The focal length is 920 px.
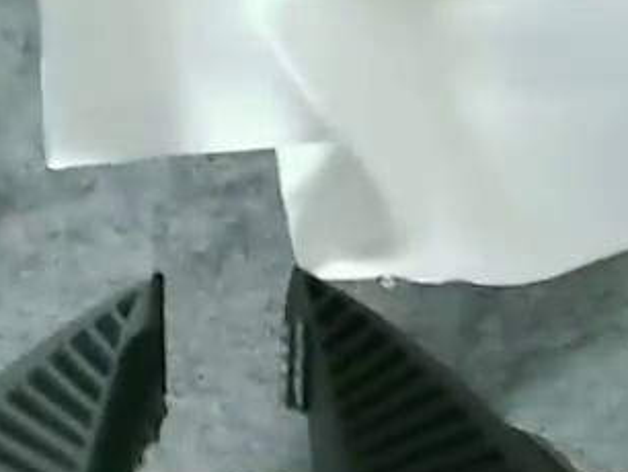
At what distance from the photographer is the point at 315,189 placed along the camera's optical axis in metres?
0.158

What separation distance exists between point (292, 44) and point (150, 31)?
0.068 ft

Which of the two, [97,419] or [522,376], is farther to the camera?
[522,376]

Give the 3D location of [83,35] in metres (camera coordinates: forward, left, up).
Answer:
(0.129, 0.033, 0.029)

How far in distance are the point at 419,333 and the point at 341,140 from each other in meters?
0.064

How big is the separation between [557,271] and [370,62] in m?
0.071

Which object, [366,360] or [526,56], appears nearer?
[366,360]

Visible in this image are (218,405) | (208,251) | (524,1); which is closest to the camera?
(524,1)

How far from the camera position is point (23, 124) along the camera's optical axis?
0.139m

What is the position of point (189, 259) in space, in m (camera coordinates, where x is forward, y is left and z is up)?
(0.169, 0.023, -0.004)

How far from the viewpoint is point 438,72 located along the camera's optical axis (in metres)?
0.144

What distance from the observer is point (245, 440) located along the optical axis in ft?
0.724

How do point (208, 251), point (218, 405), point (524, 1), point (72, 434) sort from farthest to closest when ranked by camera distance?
1. point (218, 405)
2. point (208, 251)
3. point (524, 1)
4. point (72, 434)

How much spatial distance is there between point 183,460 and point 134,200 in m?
0.090

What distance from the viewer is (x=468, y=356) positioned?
211mm

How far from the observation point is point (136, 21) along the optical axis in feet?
0.421

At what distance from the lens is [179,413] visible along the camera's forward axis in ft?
0.678

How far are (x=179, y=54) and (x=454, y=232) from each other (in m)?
0.064

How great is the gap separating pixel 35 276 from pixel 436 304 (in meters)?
0.080

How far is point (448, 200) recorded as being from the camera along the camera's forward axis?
6.45 inches

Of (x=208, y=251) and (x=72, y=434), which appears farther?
(x=208, y=251)

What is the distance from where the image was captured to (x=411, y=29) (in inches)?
5.39

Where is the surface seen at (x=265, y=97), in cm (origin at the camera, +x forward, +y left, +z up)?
(14.1, 0.7, 2.1)
